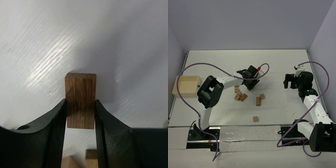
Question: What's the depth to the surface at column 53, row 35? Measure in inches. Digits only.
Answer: 5.0

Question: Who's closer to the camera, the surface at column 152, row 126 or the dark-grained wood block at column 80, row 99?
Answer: dark-grained wood block at column 80, row 99

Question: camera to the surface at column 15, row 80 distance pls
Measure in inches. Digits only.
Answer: 5.8

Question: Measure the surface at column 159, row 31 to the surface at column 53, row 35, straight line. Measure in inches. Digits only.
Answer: 3.7

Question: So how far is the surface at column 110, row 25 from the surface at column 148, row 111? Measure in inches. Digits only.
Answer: 4.0

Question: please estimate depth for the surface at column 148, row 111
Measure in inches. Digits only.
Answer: 5.9

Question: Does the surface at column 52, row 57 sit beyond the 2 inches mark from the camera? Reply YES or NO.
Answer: YES

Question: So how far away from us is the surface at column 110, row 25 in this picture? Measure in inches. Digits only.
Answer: 4.7

